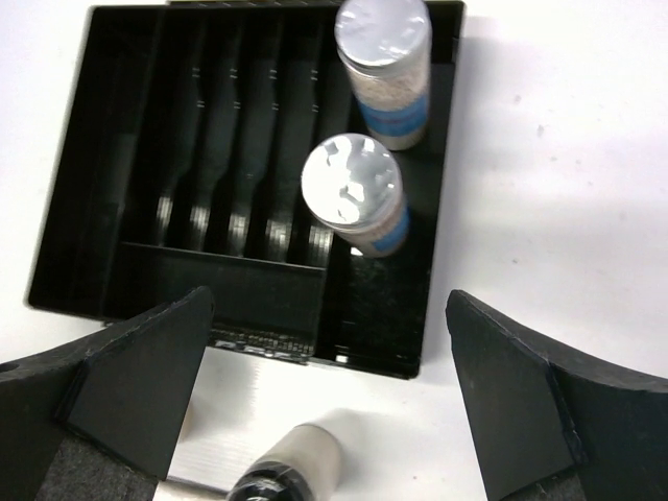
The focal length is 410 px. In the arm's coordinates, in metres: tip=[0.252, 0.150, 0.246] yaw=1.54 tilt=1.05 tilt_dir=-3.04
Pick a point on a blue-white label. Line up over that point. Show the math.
Blue-white label: pixel (400, 122)
Spot straight below the gripper: (398, 309)
Offset right in the picture ≈ 0.012 m
Offset up in the picture ≈ 0.147 m
Picture right, in the arm's axes = (cos(yaw), sin(yaw)) = (cos(1.54), sin(1.54)) = (0.031, 1.000)
Picture up, in the arm's axes = (-sin(yaw), cos(yaw)) = (-1.000, 0.031)
Move = offset right · picture right + offset up · picture up = 0.012 · (0.031, 1.000) + 0.147 · (-1.000, 0.031) = (-0.147, 0.017) m
Target = tip + move = (0.252, 0.150) + (-0.147, 0.017) = (0.105, 0.167) m
Distance to move = √((-0.147)² + 0.017²) = 0.148 m
Lined up already (within 0.02 m)? 0.148 ≥ 0.02, so no
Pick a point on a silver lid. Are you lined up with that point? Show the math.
Silver lid: pixel (351, 176)
Spot straight below the gripper: (398, 309)
Offset right in the picture ≈ -0.009 m
Offset up in the picture ≈ 0.075 m
Picture right, in the arm's axes = (cos(yaw), sin(yaw)) = (cos(1.54), sin(1.54)) = (0.031, 1.000)
Picture up, in the arm's axes = (-sin(yaw), cos(yaw)) = (-1.000, 0.031)
Move = offset right · picture right + offset up · picture up = -0.009 · (0.031, 1.000) + 0.075 · (-1.000, 0.031) = (-0.075, -0.007) m
Target = tip + move = (0.252, 0.150) + (-0.075, -0.007) = (0.177, 0.143) m
Distance to move = √((-0.075)² + (-0.007)²) = 0.075 m
Lined up (within 0.02 m)? 0.075 ≥ 0.02, so no
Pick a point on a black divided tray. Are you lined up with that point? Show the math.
Black divided tray: pixel (205, 103)
Spot straight below the gripper: (398, 309)
Offset right in the picture ≈ -0.195 m
Offset up in the picture ≈ 0.212 m
Picture right, in the arm's axes = (cos(yaw), sin(yaw)) = (cos(1.54), sin(1.54)) = (0.031, 1.000)
Picture up, in the arm's axes = (-sin(yaw), cos(yaw)) = (-1.000, 0.031)
Move = offset right · picture right + offset up · picture up = -0.195 · (0.031, 1.000) + 0.212 · (-1.000, 0.031) = (-0.218, -0.188) m
Target = tip + move = (0.252, 0.150) + (-0.218, -0.188) = (0.034, -0.038) m
Distance to move = √((-0.218)² + (-0.188)²) = 0.288 m
Lined up (within 0.02 m)? 0.288 ≥ 0.02, so no
